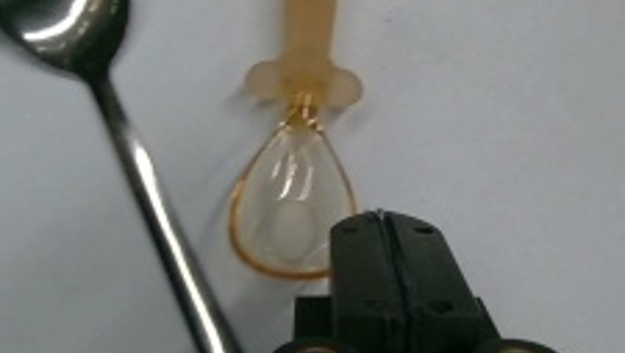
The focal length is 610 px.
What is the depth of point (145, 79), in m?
0.15
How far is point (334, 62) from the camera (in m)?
0.16
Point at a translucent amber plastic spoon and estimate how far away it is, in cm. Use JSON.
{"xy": [293, 198], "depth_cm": 13.9}
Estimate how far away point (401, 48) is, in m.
0.16
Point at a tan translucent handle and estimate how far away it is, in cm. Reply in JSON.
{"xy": [295, 79], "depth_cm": 14.2}
